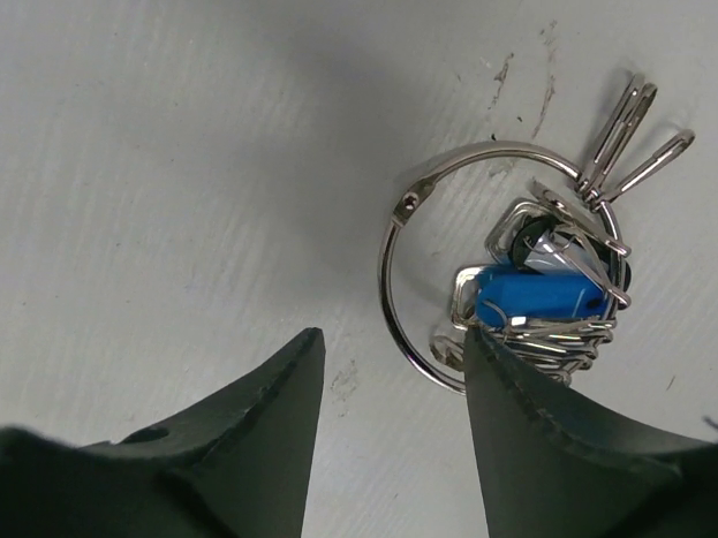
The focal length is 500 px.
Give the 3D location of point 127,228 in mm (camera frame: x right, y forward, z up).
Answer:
(-72, 162, 13)

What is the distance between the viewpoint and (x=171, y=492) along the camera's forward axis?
5.1 cm

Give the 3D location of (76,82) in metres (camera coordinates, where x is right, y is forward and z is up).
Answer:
(-0.079, 0.146, 0.052)

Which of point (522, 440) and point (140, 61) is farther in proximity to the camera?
point (140, 61)

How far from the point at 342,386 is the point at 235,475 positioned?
0.392ft

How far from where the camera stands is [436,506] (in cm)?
21.1

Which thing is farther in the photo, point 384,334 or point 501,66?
point 384,334

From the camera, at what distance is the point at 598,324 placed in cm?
16.5

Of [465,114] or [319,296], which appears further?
[319,296]

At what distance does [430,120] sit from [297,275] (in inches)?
2.61

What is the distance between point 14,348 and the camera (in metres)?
0.18

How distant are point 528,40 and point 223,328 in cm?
13.5

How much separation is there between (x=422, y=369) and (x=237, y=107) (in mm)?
108

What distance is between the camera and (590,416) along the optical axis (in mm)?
78

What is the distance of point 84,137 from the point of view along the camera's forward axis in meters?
0.15

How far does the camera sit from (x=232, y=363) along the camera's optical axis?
0.594 feet

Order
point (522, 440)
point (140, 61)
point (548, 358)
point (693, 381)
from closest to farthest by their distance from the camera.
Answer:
point (522, 440), point (140, 61), point (548, 358), point (693, 381)

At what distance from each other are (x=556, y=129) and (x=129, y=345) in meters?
0.16

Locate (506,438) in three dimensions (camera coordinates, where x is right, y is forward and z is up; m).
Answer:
(0.028, 0.090, -0.032)

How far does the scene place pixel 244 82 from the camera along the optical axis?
0.482 ft

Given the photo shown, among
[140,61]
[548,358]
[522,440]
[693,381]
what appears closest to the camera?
[522,440]

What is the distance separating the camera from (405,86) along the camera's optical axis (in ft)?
0.49

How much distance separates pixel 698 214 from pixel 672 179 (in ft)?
0.06
